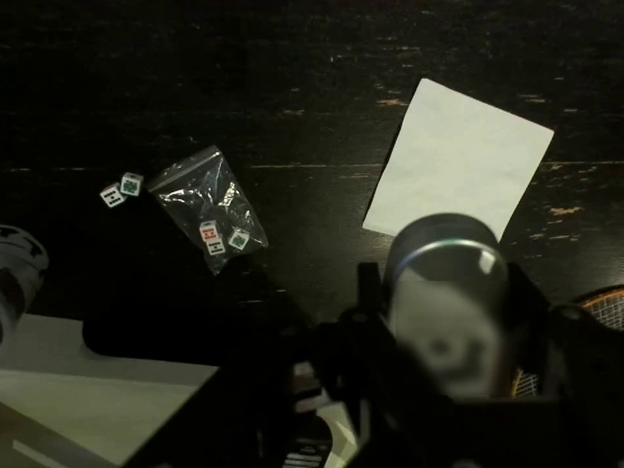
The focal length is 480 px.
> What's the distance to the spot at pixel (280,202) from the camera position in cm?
49.9 centimeters
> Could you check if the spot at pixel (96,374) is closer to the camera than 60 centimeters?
yep
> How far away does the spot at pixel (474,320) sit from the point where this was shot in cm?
14.7 centimeters
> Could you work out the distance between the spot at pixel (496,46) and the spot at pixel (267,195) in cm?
26.8 centimeters
